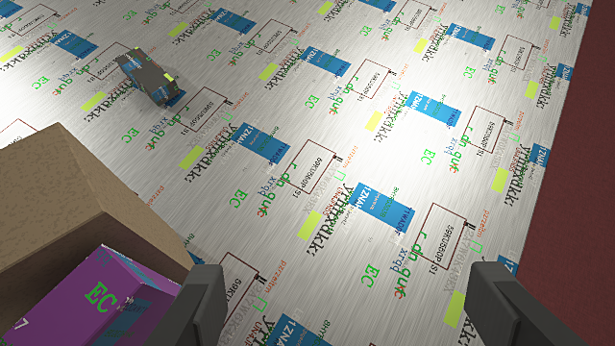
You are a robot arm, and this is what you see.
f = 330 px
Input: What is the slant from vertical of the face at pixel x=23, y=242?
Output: 90 deg
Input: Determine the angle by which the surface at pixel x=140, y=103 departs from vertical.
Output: 90 deg
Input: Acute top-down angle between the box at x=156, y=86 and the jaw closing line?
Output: 45 deg
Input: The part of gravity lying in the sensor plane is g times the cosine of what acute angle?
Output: 62 deg
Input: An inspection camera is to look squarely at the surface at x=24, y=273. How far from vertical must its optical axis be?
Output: 90 deg
